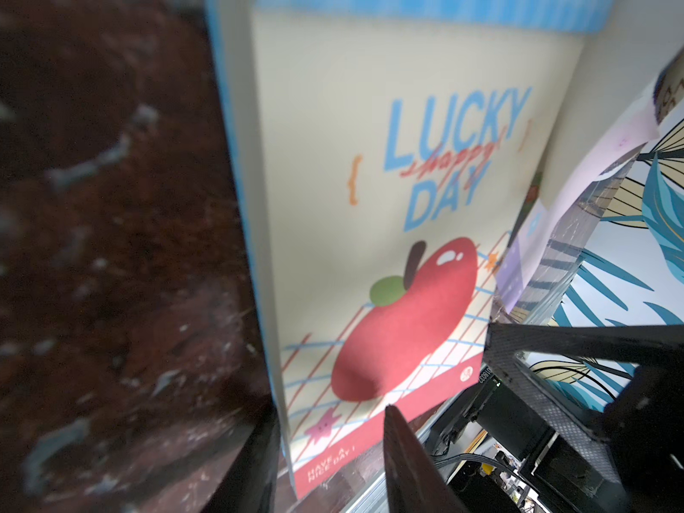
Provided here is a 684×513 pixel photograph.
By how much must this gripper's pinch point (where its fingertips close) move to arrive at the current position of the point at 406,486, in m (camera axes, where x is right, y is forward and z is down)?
(0.019, -0.027, 0.001)

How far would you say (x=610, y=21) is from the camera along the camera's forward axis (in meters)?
0.07

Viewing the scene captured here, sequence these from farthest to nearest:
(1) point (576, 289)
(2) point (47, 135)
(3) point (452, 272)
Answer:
(1) point (576, 289), (3) point (452, 272), (2) point (47, 135)

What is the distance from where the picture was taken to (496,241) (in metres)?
0.10

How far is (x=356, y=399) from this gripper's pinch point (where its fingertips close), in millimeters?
10

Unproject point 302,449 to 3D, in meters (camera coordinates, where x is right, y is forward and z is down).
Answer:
(-0.013, 0.094, 0.059)

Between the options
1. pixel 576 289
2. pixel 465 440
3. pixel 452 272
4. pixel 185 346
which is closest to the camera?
pixel 185 346

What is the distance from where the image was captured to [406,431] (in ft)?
0.27

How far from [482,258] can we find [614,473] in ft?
0.38

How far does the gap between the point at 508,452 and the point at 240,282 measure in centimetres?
37.5

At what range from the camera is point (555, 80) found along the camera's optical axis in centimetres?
7.0

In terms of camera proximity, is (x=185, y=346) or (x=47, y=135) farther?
(x=185, y=346)

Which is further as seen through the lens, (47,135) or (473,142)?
(473,142)

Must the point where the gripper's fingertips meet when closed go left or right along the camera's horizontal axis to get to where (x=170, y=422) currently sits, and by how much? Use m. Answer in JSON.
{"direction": "left", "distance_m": 0.038}

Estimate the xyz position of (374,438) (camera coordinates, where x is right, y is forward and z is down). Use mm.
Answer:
(13, 122, 72)

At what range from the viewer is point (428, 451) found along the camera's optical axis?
307mm

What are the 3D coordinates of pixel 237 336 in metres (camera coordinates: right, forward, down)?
(-0.026, 0.070, 0.018)

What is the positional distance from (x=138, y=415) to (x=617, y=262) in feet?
2.13

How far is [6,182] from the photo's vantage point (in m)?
0.03

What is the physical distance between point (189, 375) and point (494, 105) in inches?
3.48

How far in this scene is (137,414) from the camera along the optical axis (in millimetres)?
61

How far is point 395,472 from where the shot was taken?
7.8 centimetres

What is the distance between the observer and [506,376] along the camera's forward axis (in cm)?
13.5

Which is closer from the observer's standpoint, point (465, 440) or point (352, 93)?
point (352, 93)

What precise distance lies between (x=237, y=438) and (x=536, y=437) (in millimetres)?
339

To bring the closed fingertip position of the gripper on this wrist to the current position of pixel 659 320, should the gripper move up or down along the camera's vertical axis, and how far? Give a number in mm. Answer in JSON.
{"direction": "down", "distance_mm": 43}
